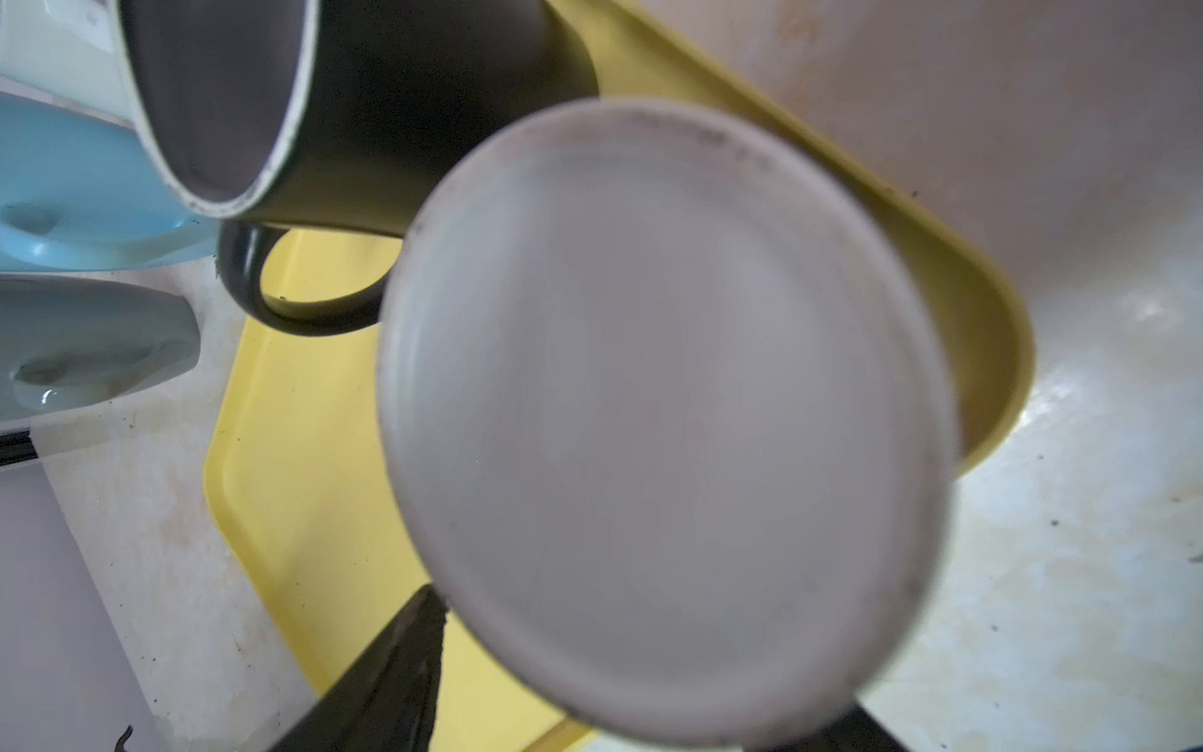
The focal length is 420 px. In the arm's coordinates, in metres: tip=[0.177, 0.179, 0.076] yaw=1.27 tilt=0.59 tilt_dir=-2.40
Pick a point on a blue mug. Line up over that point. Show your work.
Blue mug: pixel (89, 212)
Where the gripper would land: (683, 481)
Error right in the image ≈ -0.282 m
Error up in the image ≈ 0.096 m
Image right, in the arm's axes = (cos(yaw), sin(yaw)) = (cos(1.27), sin(1.27)) = (0.296, 0.955)
Image up, in the arm's axes = (-sin(yaw), cos(yaw)) = (-0.955, 0.296)
Move = error right × image right + error up × image up = -0.282 × (0.296, 0.955) + 0.096 × (-0.955, 0.296) = (-0.175, -0.241) m
New position = tip + move = (0.177, 0.179) + (-0.175, -0.241) = (0.002, -0.062) m
Length of the move = √((-0.175)² + (-0.241)²) = 0.298 m
Lined up before moving (within 0.02 m)? 0.298 ≥ 0.02, so no
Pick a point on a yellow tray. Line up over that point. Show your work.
Yellow tray: pixel (298, 497)
Where the gripper would land: (683, 481)
Error right in the image ≈ -0.258 m
Error up in the image ≈ -0.069 m
Image right, in the arm's axes = (cos(yaw), sin(yaw)) = (cos(1.27), sin(1.27)) = (0.296, 0.955)
Image up, in the arm's axes = (-sin(yaw), cos(yaw)) = (-0.955, 0.296)
Move = error right × image right + error up × image up = -0.258 × (0.296, 0.955) + (-0.069) × (-0.955, 0.296) = (-0.010, -0.267) m
New position = tip + move = (0.177, 0.179) + (-0.010, -0.267) = (0.167, -0.088) m
Length of the move = √((-0.010)² + (-0.267)²) = 0.267 m
Lined up before moving (within 0.02 m)? 0.267 ≥ 0.02, so no
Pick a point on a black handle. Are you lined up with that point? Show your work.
Black handle: pixel (344, 314)
Where the gripper would land: (683, 481)
Error right in the image ≈ -0.108 m
Error up in the image ≈ 0.055 m
Image right, in the arm's axes = (cos(yaw), sin(yaw)) = (cos(1.27), sin(1.27)) = (0.296, 0.955)
Image up, in the arm's axes = (-sin(yaw), cos(yaw)) = (-0.955, 0.296)
Move = error right × image right + error up × image up = -0.108 × (0.296, 0.955) + 0.055 × (-0.955, 0.296) = (-0.084, -0.087) m
New position = tip + move = (0.177, 0.179) + (-0.084, -0.087) = (0.093, 0.092) m
Length of the move = √((-0.084)² + (-0.087)²) = 0.121 m
Lined up (within 0.02 m)? 0.121 ≥ 0.02, so no
